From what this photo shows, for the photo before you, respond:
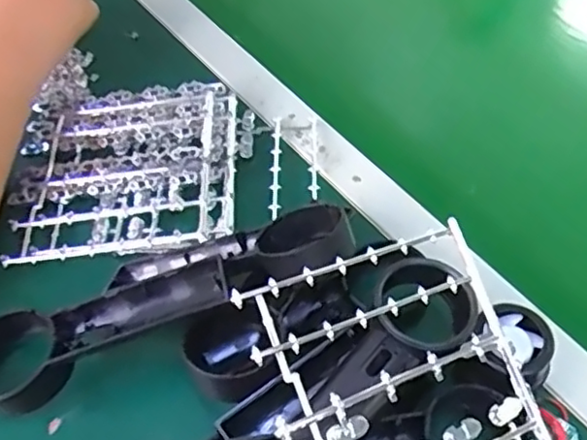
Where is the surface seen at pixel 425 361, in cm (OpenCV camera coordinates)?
(7.1, 7.6, 33.6)

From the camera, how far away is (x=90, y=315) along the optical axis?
0.396 meters

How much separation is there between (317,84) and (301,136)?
33.51 inches

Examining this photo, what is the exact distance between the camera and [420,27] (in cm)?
129.3

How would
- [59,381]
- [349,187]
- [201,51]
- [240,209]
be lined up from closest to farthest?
[59,381] < [240,209] < [349,187] < [201,51]

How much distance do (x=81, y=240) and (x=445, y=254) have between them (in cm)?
25.3

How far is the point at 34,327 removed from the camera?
1.386ft

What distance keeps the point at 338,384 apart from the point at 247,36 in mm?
1064

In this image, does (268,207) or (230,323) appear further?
(268,207)

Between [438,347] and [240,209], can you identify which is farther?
[240,209]

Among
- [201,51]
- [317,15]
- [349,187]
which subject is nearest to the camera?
[349,187]

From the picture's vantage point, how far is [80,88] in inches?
23.31

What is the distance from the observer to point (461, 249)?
0.364 metres

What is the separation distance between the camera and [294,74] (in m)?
1.342

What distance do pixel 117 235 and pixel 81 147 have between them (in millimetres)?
94

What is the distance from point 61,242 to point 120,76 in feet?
0.748

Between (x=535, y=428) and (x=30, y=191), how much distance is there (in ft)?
1.255

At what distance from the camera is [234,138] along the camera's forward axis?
522 millimetres

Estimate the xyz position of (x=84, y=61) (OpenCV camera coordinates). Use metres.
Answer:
(-0.190, -0.145, 0.610)

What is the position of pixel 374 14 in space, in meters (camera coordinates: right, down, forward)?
(0.164, -0.416, 1.294)

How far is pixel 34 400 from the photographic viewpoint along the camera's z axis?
0.386 metres

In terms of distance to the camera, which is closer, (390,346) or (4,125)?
(390,346)

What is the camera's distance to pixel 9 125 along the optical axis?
1.568 ft
